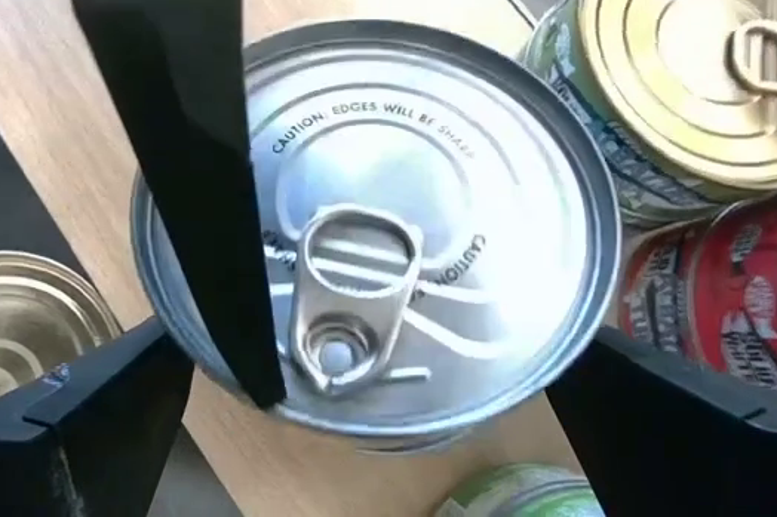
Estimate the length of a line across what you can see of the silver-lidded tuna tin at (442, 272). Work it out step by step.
Actual size ≈ 7.4 cm
Edges: (420, 27), (457, 435)
Size in the image = √((457 − 420)² + (435 − 27)²) = 410 px
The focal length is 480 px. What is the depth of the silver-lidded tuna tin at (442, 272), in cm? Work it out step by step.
Depth = focal length × actual size / size in the image = 480 × 7.4 / 410 = 8.7 cm
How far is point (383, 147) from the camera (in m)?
0.088
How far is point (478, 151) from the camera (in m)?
0.088
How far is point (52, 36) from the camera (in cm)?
16.6
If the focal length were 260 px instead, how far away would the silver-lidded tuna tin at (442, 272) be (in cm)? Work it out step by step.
Depth = focal length × actual size / size in the image = 260 × 7.4 / 410 = 4.7 cm
